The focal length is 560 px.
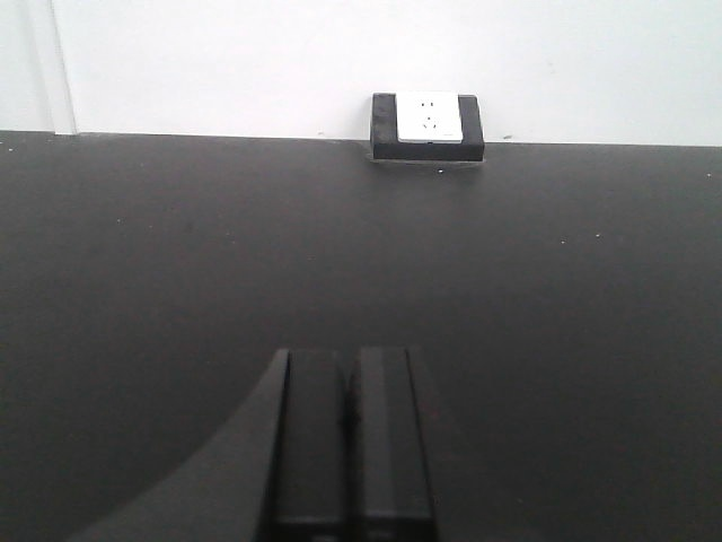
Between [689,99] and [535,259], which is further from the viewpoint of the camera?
[689,99]

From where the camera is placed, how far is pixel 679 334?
40.7 cm

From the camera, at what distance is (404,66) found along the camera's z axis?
2.510 ft

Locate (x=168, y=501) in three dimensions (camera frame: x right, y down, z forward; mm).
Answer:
(-22, 32, 71)

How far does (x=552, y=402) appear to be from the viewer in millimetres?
340

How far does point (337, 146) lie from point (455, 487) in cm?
72.2

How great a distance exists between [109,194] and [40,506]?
389mm

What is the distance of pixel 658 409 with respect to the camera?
1.108 ft

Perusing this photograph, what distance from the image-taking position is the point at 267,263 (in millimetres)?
479

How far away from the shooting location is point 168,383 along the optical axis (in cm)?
34.4

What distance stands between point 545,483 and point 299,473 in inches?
9.73

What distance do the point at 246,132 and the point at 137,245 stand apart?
0.344 metres

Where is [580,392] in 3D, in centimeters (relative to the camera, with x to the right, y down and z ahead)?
(14.7, 9.1, 34.9)

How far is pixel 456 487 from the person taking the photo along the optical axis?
0.254 feet

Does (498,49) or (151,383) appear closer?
(151,383)

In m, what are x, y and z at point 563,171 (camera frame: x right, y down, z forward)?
(0.280, -0.096, 0.717)

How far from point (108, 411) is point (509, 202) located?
1.499 feet

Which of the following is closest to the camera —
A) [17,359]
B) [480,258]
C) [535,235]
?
[17,359]

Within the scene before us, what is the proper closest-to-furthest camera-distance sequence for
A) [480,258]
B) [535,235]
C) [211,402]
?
[211,402]
[480,258]
[535,235]

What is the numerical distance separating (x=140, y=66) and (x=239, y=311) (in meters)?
0.476

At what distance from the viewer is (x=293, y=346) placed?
38.0cm

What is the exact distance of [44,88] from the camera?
73.9cm

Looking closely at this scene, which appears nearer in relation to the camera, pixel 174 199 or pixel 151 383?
pixel 151 383
